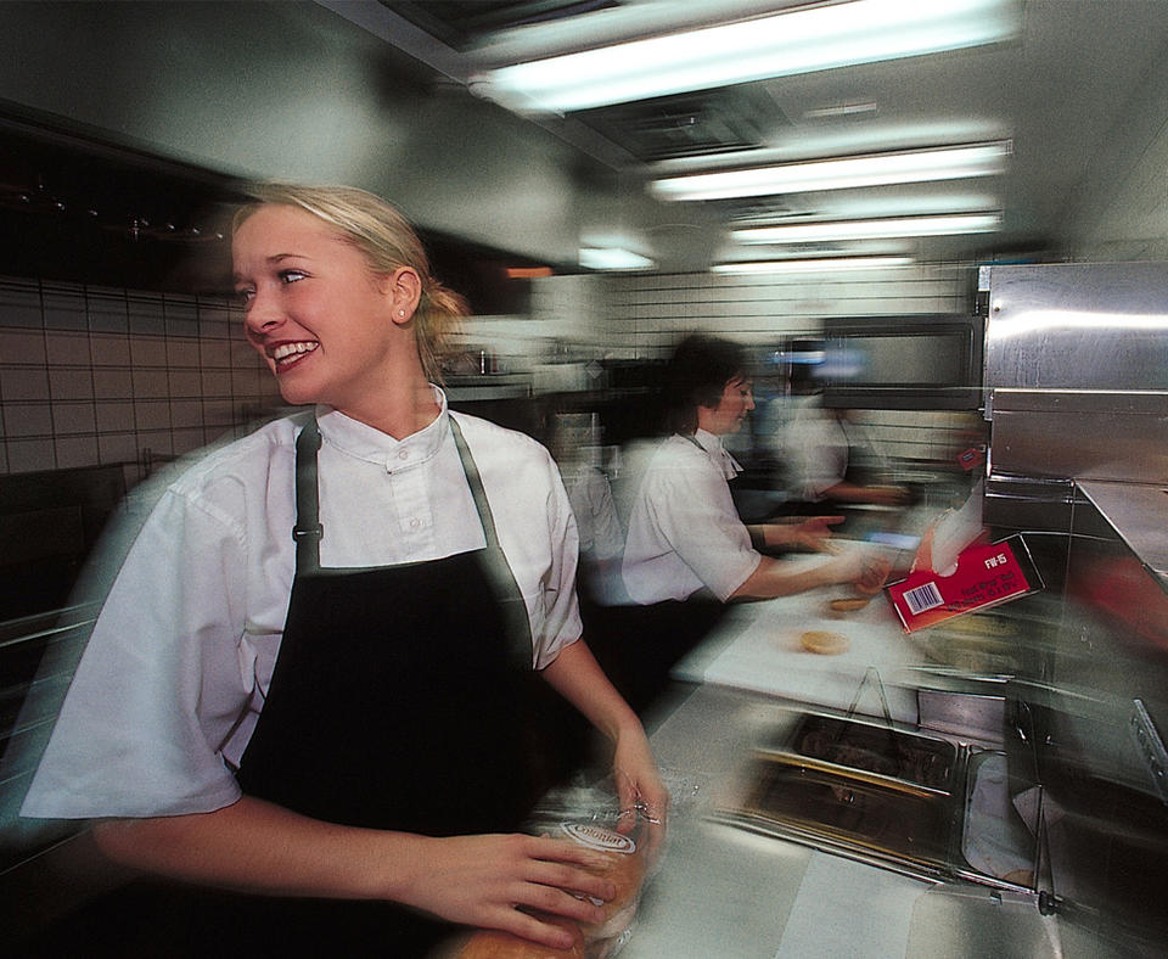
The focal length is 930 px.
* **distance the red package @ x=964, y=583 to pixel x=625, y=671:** 3.4 ft.
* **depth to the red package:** 5.5 ft.
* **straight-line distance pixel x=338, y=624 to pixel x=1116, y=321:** 4.9 ft.
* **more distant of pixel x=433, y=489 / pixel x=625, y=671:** Pixel x=625, y=671.
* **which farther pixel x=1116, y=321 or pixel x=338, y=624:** Pixel x=1116, y=321.
